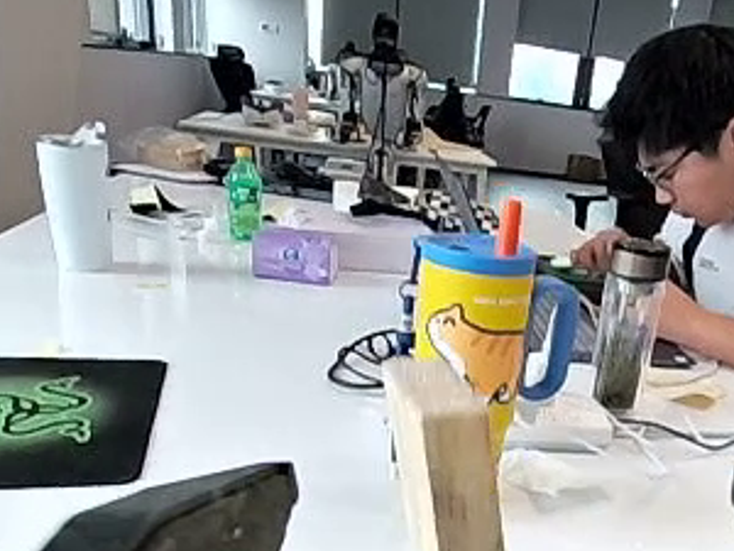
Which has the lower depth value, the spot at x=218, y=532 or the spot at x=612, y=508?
Weighing the spot at x=218, y=532 against the spot at x=612, y=508 for camera distance, the nearer is the spot at x=218, y=532.
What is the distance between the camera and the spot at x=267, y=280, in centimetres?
Measured from the camera, the spot at x=267, y=280 is 117.3 centimetres away.
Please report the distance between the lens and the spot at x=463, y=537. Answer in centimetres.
In this image, the depth of the spot at x=463, y=537 is roughly 15.0 centimetres.
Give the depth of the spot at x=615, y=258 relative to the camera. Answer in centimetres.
The camera is separated from the spot at x=615, y=258 by 73.3 centimetres.
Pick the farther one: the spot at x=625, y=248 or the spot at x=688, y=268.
In this photo, of the spot at x=625, y=248 and the spot at x=688, y=268, the more distant one is the spot at x=688, y=268.
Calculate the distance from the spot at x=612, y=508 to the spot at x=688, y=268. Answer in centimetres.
The spot at x=688, y=268 lies at a distance from the spot at x=612, y=508 of about 76.3 centimetres.
